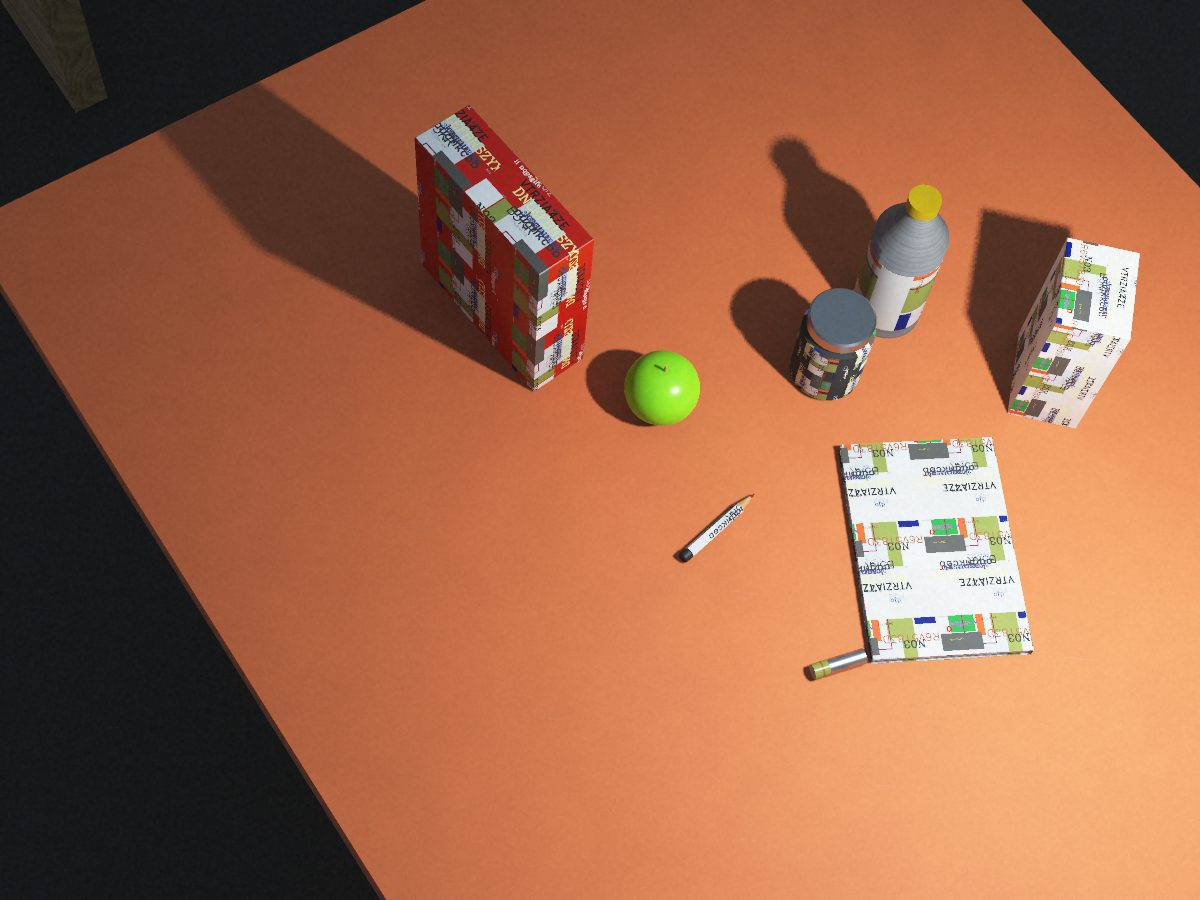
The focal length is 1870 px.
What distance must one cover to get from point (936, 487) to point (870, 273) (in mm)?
208

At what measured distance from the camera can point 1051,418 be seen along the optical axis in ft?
5.821

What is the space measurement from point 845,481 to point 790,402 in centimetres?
9.6

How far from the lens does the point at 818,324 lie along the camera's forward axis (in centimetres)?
169.6

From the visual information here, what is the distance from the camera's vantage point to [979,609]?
168.1 cm

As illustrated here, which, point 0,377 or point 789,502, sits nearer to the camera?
point 789,502

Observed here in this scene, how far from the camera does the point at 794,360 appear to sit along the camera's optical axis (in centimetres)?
176.2

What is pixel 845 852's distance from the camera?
1587mm

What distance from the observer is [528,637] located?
65.26 inches

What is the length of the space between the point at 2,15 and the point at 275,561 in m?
1.488

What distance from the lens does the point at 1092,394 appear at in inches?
67.75

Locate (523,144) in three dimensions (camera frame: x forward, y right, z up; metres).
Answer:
(1.893, -0.077, 0.309)

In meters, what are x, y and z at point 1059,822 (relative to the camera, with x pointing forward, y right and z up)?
(1.609, 0.395, -0.320)

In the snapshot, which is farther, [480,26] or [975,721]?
[480,26]

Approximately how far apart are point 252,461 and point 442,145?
0.341m

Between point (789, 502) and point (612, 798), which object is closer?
point (612, 798)

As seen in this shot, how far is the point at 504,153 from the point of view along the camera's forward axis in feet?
5.360
